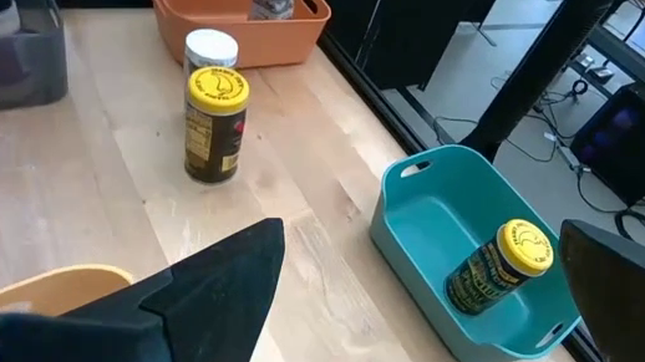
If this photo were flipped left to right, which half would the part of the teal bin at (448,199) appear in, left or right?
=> left
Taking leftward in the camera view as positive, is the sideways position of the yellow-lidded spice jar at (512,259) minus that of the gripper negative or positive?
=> negative
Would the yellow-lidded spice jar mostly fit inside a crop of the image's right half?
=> yes
